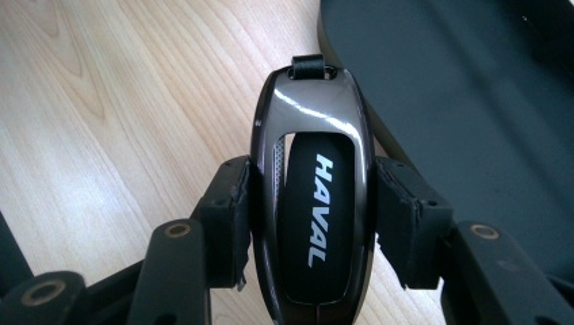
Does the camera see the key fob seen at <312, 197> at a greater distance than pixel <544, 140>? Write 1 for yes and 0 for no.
0
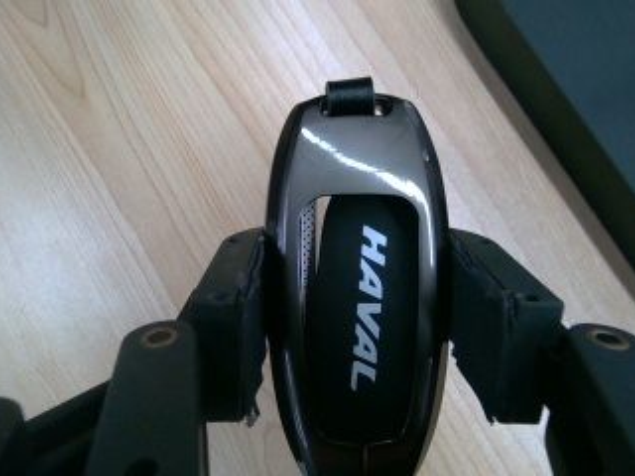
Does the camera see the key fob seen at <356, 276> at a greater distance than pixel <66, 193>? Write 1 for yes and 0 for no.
0
